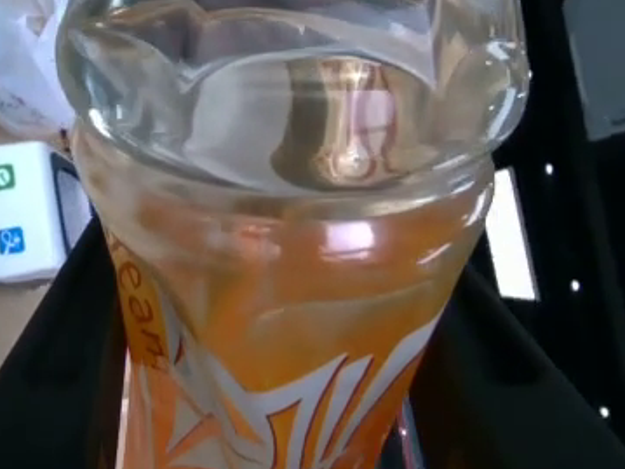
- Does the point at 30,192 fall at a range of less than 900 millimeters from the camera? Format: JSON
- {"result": true}
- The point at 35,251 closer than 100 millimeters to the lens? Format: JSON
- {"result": false}
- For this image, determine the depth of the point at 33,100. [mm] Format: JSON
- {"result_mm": 455}
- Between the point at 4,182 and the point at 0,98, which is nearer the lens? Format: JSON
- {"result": "point at 4,182"}
